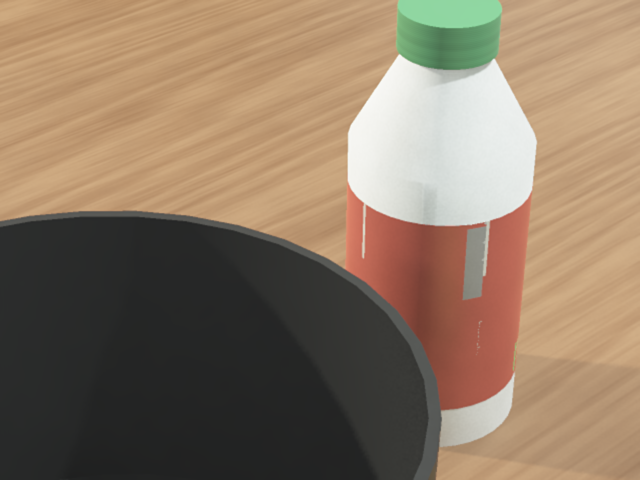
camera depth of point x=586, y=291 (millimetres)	571
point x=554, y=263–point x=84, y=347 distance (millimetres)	212
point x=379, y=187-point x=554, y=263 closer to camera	point x=379, y=187
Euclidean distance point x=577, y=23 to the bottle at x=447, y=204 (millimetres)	354
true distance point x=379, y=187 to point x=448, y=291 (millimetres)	39
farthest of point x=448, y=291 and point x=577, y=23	point x=577, y=23
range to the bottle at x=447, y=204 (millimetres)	446
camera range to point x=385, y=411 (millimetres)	400
